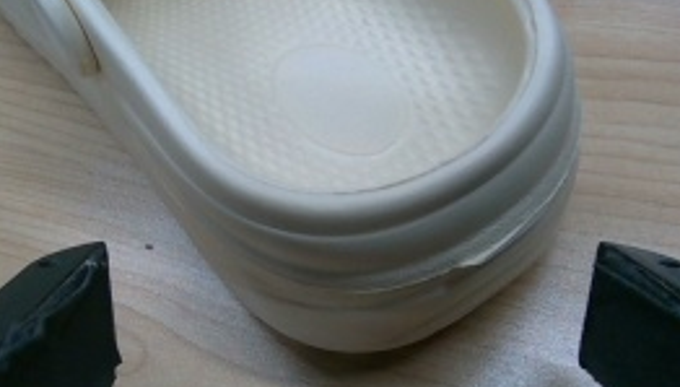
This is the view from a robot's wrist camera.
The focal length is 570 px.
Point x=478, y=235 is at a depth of 95 mm.
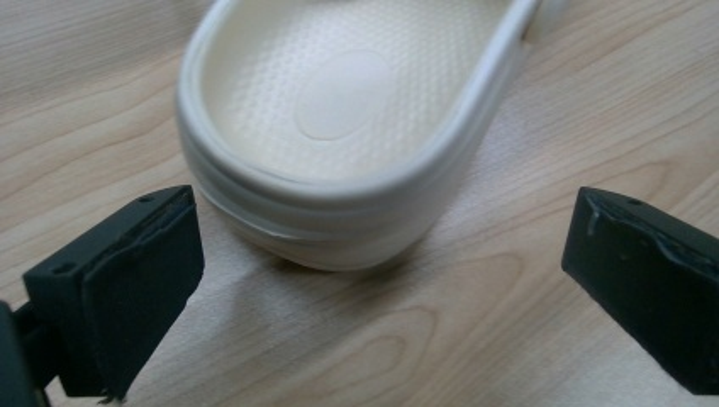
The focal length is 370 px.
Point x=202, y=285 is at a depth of 122 mm.
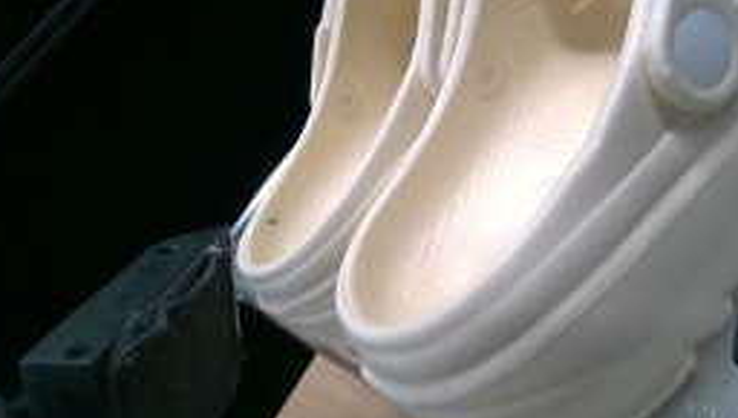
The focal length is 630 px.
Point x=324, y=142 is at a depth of 272 mm.
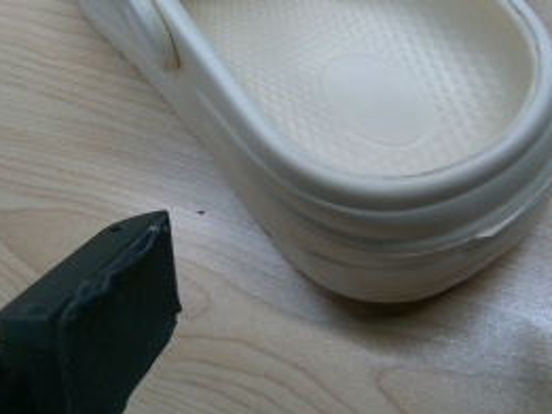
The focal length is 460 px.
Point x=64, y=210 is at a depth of 179 mm.
